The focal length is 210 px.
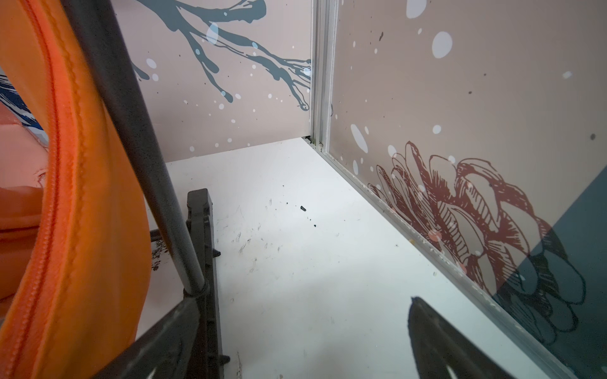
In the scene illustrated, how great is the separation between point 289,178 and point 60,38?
12.12 inches

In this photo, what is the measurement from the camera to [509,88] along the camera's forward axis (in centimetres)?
18.5

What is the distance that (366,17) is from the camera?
0.32 m

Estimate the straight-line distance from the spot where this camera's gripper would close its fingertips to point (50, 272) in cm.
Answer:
9.0

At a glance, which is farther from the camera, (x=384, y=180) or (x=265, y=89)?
(x=265, y=89)

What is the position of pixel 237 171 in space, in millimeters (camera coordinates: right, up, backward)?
(-119, 26, -394)

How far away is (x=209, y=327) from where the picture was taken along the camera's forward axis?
0.18m

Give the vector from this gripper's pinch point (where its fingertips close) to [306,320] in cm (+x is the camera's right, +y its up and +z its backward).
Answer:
(0.4, -6.4, -10.1)

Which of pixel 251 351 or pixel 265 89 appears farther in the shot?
pixel 265 89

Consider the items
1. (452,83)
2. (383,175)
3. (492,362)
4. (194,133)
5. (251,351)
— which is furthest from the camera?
(194,133)

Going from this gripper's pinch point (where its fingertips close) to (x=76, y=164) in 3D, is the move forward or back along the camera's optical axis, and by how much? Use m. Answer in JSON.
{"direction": "back", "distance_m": 0.019}

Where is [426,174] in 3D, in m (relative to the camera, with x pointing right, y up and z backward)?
(0.171, 0.016, -0.291)

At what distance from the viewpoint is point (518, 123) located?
187 mm

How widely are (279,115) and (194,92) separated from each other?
0.18 metres

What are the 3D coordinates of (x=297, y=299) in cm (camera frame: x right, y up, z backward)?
(-0.4, -10.4, -21.1)

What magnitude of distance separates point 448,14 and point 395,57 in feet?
0.25

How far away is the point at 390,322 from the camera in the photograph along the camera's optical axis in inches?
7.69

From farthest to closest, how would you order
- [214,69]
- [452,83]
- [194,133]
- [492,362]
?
[194,133]
[214,69]
[452,83]
[492,362]

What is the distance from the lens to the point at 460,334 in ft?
0.23

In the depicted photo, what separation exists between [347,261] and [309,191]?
0.13 m

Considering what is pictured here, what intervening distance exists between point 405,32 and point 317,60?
0.23 m

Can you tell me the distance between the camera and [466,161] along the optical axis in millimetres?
237

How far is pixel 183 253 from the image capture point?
159 mm

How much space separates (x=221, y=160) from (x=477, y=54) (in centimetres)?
40.3

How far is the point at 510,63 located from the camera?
18.0 centimetres

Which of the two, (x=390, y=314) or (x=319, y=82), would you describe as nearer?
(x=390, y=314)

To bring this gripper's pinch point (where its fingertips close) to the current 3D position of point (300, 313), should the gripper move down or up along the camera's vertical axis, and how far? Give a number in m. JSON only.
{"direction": "down", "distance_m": 0.060}
